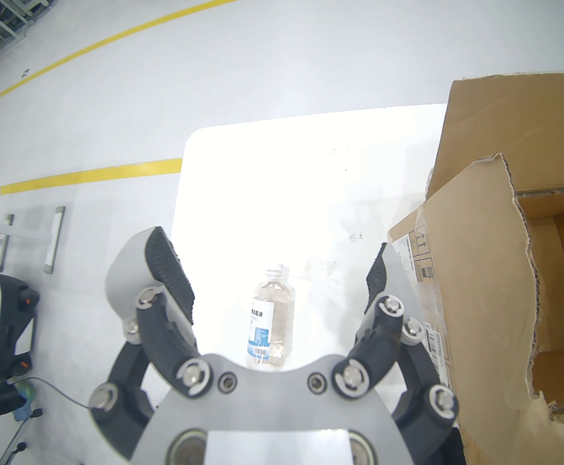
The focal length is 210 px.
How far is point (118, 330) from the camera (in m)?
1.148
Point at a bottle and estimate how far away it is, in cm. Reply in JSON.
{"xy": [269, 346], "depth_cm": 33.8}
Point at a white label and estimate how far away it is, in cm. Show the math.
Pixel: (261, 310)
Opposite edges: (257, 358), (263, 301)
Size in pixels = √((263 − 257)² + (358 − 301)²) = 57 px
Physical size ≈ 9.1 cm
Depth = focal length × physical size / size in pixels = 210 × 9.1 / 57 = 33.5 cm
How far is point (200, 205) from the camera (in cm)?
48.9
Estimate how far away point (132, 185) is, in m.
1.342
